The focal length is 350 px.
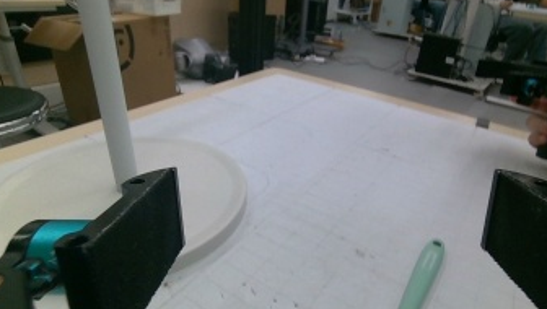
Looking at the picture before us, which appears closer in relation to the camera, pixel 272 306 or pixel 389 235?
pixel 272 306

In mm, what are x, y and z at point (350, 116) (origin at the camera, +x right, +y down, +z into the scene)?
(120, -59, 543)

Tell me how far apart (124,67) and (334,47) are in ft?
8.939

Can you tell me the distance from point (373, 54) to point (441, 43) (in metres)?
1.098

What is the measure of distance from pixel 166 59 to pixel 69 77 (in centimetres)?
51.9

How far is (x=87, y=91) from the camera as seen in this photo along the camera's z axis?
1.768 m

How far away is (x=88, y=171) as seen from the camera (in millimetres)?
344

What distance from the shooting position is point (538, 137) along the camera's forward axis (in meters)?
0.404

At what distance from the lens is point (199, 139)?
1.451 feet

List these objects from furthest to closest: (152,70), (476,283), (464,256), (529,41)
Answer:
(529,41) > (152,70) > (464,256) > (476,283)

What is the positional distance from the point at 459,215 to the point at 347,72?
301.2cm

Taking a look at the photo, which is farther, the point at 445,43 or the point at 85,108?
the point at 445,43

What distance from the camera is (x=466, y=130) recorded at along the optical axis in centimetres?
52.0

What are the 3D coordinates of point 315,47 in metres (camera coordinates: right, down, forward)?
(0.469, -1.183, 3.957)

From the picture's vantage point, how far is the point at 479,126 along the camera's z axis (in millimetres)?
590

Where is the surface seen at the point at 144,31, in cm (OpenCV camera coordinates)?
(-65.2, -62.2, 186.5)

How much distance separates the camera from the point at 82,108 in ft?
6.032

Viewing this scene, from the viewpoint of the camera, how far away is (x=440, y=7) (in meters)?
4.877

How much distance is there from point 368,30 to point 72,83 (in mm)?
4673

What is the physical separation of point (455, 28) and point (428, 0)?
2.137 m

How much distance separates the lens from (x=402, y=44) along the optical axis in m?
4.625

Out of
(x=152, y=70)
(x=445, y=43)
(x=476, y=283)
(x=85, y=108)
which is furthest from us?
(x=445, y=43)

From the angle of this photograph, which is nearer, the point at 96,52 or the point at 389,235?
the point at 96,52
